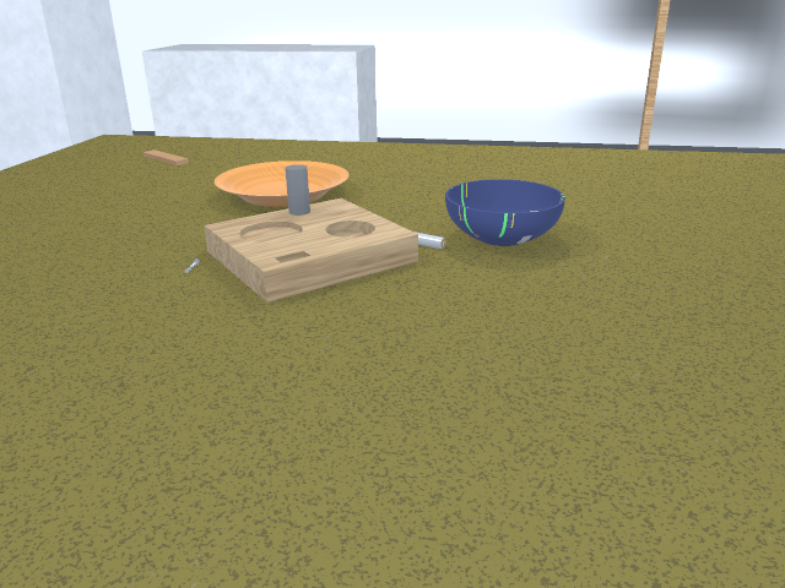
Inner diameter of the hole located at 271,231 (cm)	5 cm
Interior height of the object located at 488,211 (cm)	3 cm
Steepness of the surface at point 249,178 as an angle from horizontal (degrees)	29°
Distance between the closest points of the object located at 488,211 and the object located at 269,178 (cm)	14 cm
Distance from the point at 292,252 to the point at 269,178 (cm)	30 cm
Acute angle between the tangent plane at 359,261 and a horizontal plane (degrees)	90°
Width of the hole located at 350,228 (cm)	4 cm
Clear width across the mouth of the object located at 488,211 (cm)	10 cm
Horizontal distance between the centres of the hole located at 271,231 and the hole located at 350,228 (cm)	7 cm
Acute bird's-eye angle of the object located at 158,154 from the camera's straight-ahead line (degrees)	48°
